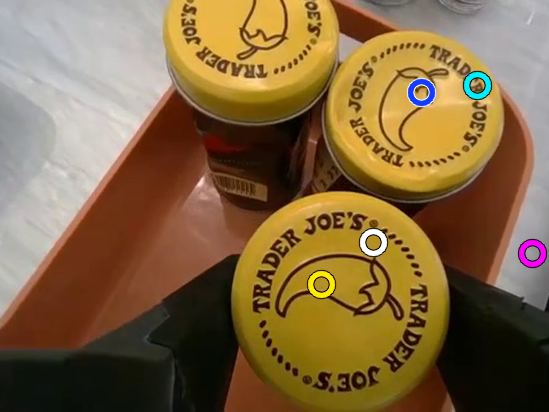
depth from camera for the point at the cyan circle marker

9.9 cm.

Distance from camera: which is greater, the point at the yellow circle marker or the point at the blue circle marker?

The point at the blue circle marker.

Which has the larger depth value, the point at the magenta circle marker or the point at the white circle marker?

The point at the magenta circle marker.

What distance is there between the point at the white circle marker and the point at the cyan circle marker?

5.8 cm.

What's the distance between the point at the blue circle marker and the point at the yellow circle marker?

6.2 cm.

